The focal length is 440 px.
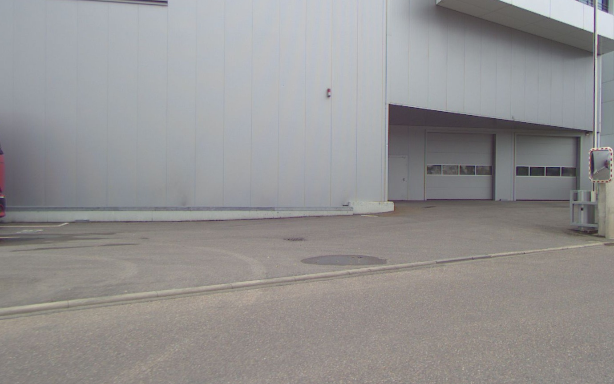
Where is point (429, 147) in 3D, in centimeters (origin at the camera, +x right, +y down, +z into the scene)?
(660, -231, 2379)

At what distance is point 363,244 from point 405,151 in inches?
575

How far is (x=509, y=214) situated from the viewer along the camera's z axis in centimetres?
1495

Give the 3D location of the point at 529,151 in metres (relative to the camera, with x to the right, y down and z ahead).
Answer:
(12.50, -2.19, 24.87)

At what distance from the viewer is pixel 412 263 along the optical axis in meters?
7.77

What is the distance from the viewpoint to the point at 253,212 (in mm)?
15439

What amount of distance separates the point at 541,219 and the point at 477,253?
667 centimetres

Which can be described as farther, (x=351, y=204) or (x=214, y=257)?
(x=351, y=204)

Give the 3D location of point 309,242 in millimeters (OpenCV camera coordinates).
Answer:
(45, 1059, 9529)

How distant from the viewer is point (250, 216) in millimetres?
15282

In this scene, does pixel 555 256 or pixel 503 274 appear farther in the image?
pixel 555 256

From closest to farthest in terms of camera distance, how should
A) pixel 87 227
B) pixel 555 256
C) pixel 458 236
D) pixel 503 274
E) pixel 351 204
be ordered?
pixel 503 274 < pixel 555 256 < pixel 458 236 < pixel 87 227 < pixel 351 204

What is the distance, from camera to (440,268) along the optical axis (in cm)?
741

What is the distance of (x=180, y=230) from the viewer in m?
11.8

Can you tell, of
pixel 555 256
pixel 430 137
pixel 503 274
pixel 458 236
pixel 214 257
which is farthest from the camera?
pixel 430 137

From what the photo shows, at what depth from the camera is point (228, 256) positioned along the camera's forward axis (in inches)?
306

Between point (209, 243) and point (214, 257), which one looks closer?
point (214, 257)

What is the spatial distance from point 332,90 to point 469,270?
416 inches

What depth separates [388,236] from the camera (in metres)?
10.6

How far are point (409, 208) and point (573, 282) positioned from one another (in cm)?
992

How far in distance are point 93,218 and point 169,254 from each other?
798cm

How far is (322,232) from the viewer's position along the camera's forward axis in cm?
1142

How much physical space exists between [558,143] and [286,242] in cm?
2186
